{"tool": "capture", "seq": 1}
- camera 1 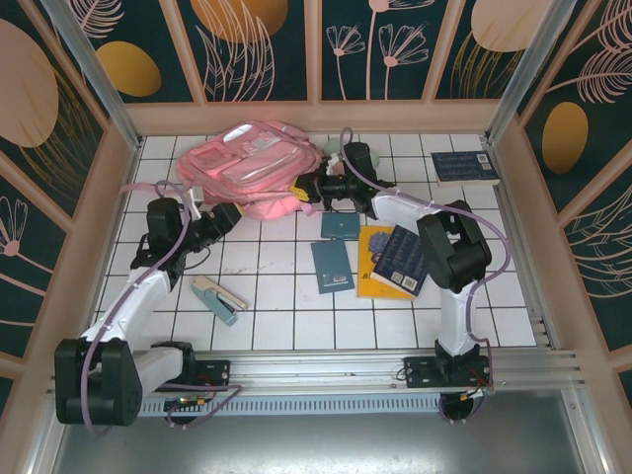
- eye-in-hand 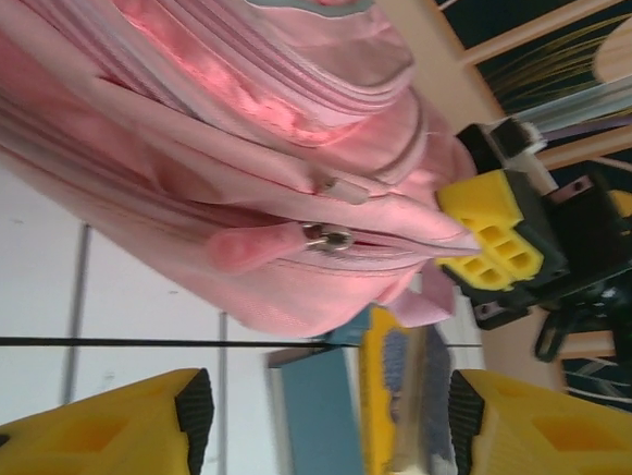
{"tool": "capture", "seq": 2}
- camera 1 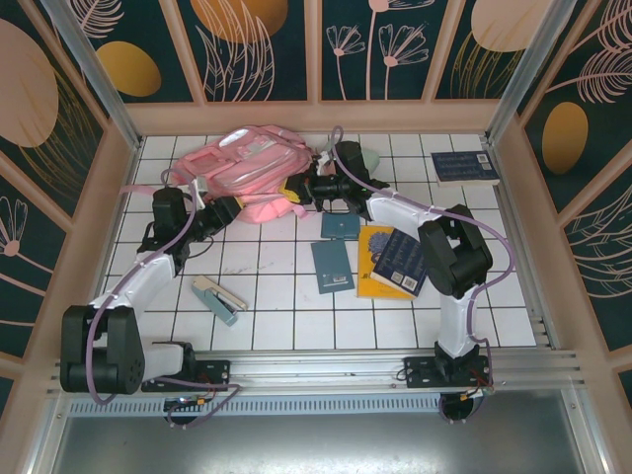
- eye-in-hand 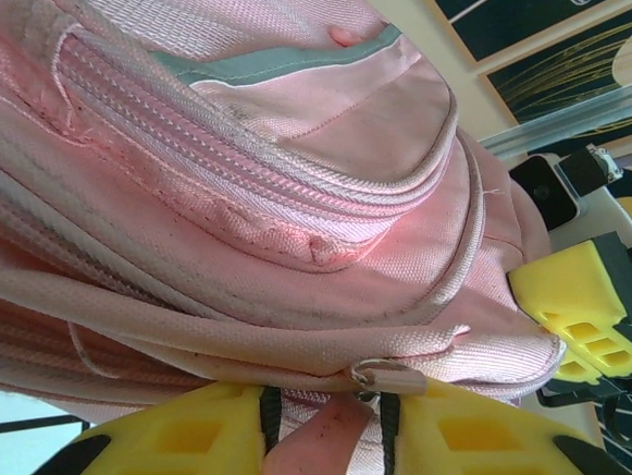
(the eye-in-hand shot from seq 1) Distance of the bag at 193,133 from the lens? The depth is 0.120 metres.
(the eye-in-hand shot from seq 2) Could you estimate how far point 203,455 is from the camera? It's about 0.061 metres away.
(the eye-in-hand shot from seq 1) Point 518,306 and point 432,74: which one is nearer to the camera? Point 518,306 sits closer.
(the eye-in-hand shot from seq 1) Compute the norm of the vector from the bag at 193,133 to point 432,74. The distance is about 0.671 metres.
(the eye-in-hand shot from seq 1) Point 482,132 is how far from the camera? It's roughly 0.289 metres from the lens.
